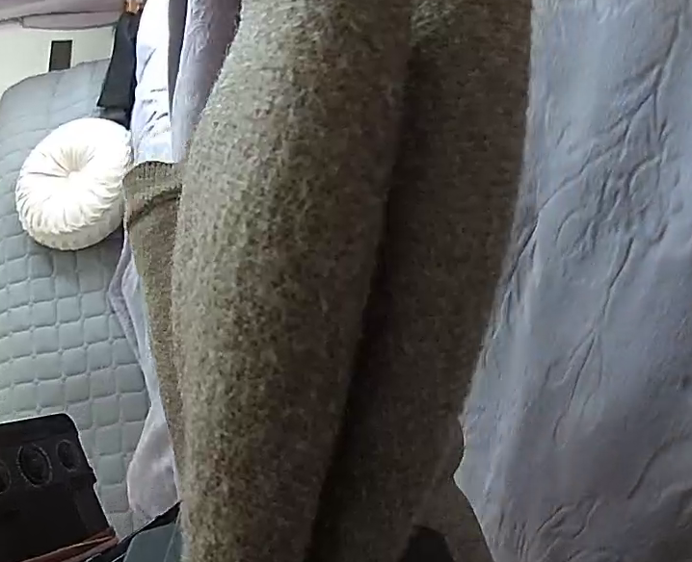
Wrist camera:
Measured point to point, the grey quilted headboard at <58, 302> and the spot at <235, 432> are 1329 mm apart.
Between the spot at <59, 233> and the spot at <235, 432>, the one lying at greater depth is the spot at <59, 233>.
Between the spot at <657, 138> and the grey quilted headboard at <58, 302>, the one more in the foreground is the spot at <657, 138>.
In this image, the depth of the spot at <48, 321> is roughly 1212 mm.
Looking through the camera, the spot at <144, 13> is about 1217 mm away.
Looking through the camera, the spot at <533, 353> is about 203 mm away.
